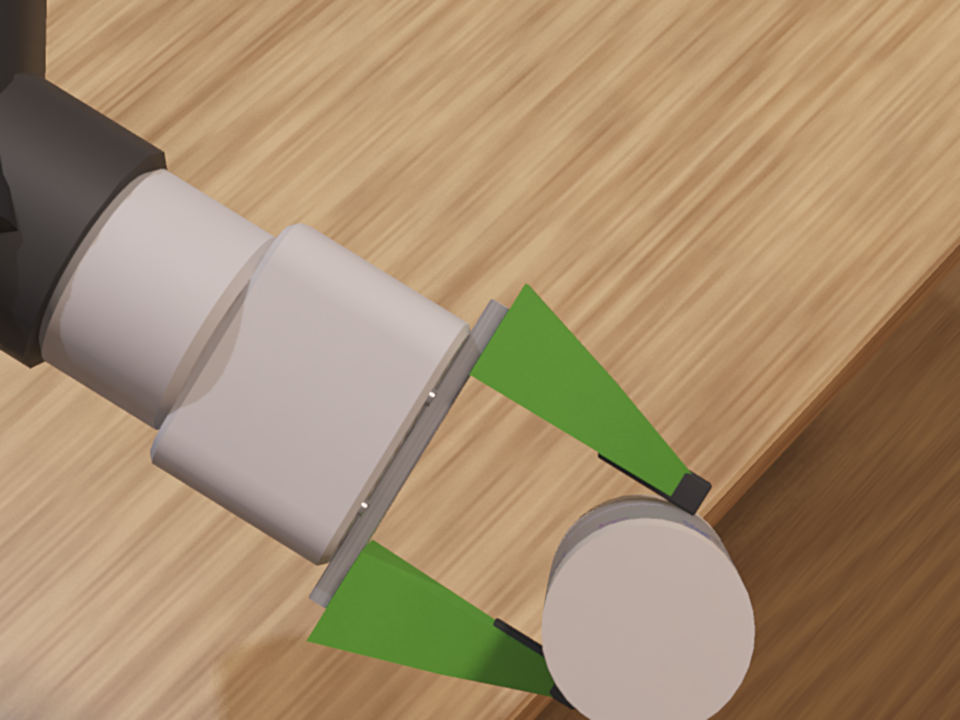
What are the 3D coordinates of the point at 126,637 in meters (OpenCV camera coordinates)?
(-0.139, 0.109, 0.822)

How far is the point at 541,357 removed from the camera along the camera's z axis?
54.9cm

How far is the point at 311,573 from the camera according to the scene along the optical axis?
2.738 feet

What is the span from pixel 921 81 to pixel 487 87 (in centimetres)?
19.7

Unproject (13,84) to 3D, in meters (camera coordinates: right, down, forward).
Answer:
(-0.123, -0.072, 0.551)

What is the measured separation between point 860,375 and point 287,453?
1.112 meters

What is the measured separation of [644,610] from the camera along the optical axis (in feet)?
1.653

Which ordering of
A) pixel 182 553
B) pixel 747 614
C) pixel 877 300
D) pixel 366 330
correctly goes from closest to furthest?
pixel 747 614 < pixel 366 330 < pixel 182 553 < pixel 877 300

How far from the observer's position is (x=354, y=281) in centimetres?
54.5

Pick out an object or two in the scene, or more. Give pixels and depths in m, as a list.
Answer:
- bottle [645, 614]: 0.504 m

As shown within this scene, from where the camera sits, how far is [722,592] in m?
0.503

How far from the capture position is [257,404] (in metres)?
0.544

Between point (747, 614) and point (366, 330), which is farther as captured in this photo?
point (366, 330)

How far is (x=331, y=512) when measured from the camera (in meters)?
0.544

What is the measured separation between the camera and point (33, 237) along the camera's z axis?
534mm

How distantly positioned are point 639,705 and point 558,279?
41.5 centimetres

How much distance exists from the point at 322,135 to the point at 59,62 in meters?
0.130
